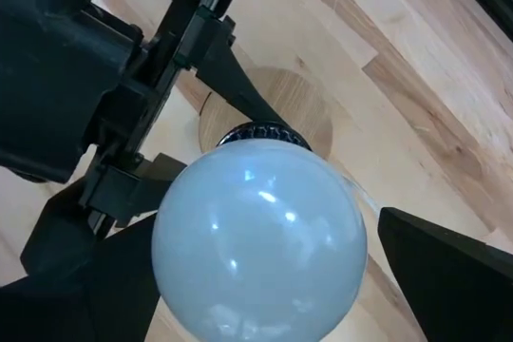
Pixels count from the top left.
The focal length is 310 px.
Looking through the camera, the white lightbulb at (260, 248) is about 78 mm away.
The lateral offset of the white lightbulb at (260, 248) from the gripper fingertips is 10 mm to the left.
